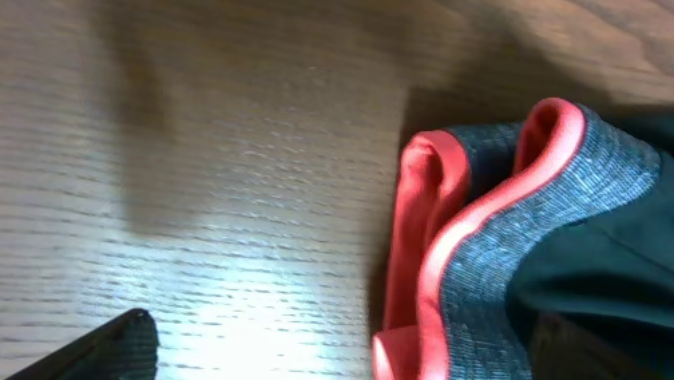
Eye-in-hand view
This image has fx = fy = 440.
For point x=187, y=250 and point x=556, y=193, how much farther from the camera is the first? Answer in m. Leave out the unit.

0.023

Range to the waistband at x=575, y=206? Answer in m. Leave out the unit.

0.135

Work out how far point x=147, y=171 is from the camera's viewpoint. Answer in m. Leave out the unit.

0.142

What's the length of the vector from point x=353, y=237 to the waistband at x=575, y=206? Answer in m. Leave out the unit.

0.076

